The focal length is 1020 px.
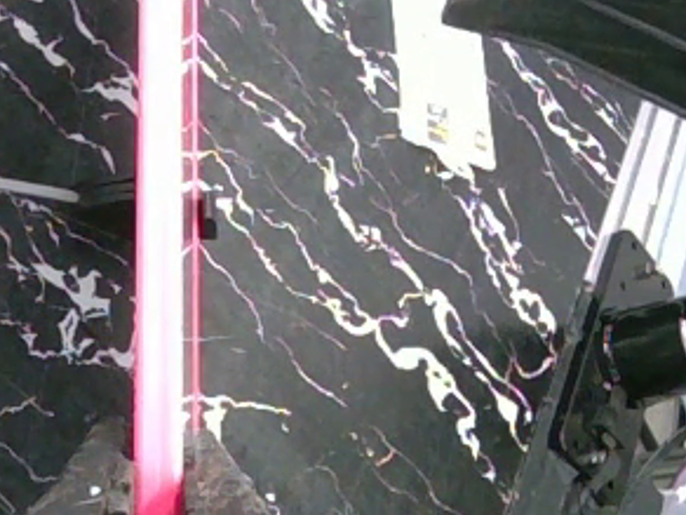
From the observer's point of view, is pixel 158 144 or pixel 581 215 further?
pixel 581 215

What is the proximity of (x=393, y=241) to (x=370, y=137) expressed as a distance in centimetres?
6.2

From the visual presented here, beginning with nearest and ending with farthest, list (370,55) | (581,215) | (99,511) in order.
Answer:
(99,511) → (370,55) → (581,215)

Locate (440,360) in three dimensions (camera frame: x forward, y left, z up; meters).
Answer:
(0.586, -0.053, -0.059)

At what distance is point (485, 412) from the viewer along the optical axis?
1.973 feet

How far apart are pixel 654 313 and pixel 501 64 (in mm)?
192

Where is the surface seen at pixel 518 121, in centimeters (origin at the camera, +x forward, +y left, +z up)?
(71.3, -11.3, 9.0)

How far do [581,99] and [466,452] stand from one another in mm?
320

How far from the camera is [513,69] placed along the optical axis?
28.65 inches

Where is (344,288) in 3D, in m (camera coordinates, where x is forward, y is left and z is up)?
(0.544, 0.001, -0.017)

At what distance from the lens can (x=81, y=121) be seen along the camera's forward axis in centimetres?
44.9

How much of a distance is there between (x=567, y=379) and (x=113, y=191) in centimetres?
34.2

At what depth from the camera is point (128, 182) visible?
454mm

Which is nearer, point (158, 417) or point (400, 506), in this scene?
point (158, 417)

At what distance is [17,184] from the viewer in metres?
0.415

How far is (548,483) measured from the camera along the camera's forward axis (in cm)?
62.6

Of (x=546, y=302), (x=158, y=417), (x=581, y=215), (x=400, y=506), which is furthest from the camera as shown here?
(x=581, y=215)

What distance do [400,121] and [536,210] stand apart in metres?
0.131

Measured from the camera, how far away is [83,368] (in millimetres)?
413

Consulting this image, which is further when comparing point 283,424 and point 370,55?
point 370,55

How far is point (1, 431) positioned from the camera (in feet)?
1.241

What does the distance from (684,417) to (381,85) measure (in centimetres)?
32.2

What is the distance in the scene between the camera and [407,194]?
1.990 ft
